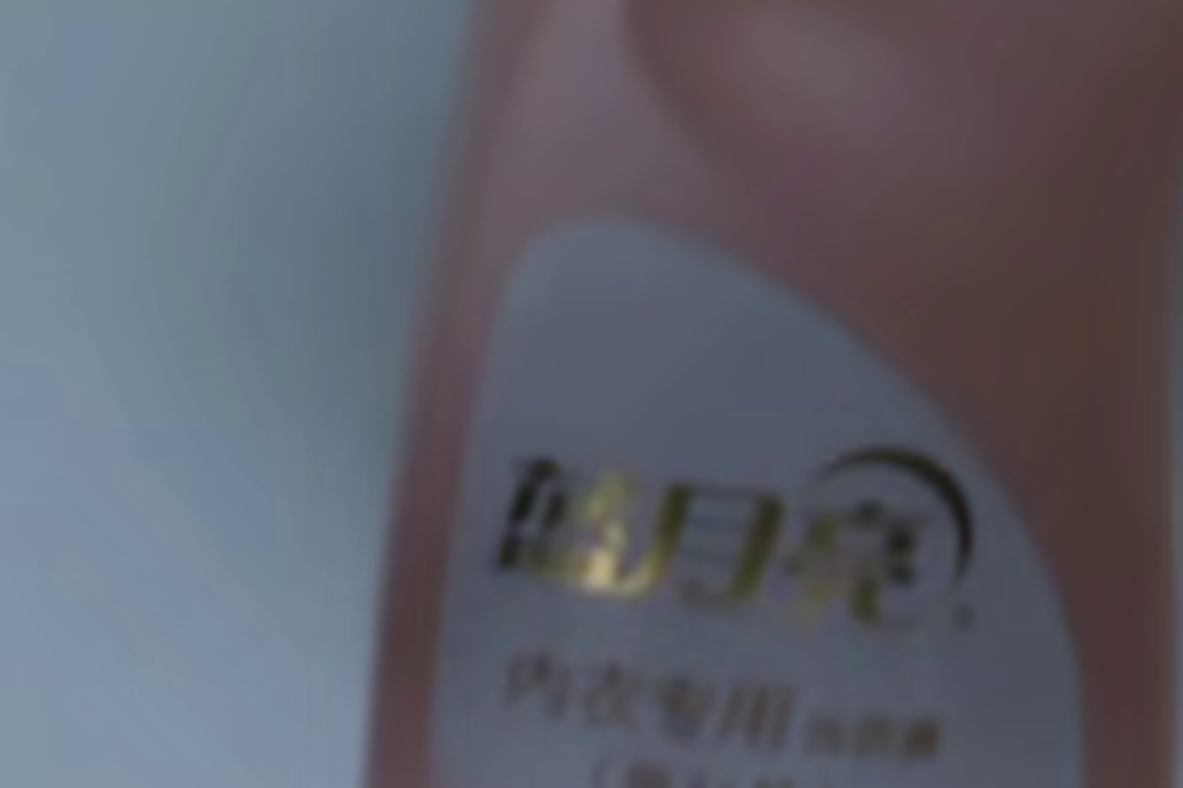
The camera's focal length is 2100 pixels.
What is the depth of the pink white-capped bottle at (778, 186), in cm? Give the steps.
True size ≈ 4.8 cm
Opposite edges: (457, 157), (1175, 224)
Apparent size = √((1175 - 457)² + (224 - 157)²) = 721 px
Depth = focal length · true size / apparent size = 2100 · 4.8 / 721 = 14.0 cm
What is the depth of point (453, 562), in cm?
14.3
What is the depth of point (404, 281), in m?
0.166
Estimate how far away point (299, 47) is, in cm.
16.2
